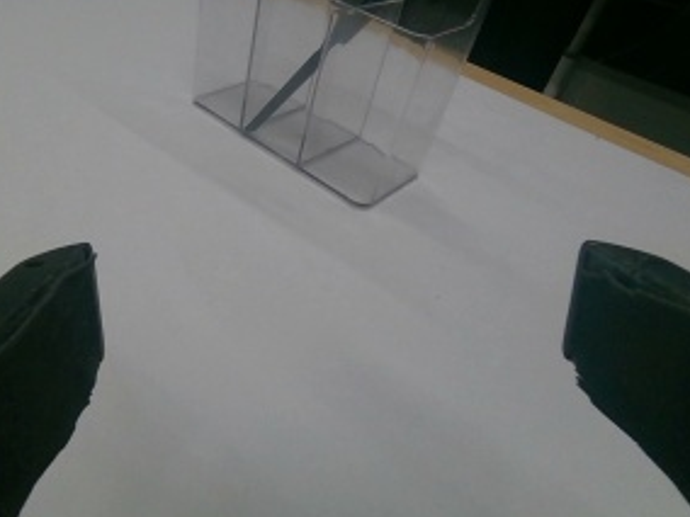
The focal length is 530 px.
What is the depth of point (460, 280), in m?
0.23
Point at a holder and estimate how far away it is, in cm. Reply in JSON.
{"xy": [292, 15], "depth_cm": 23.5}
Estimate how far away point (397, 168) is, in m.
0.26
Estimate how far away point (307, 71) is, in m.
0.24
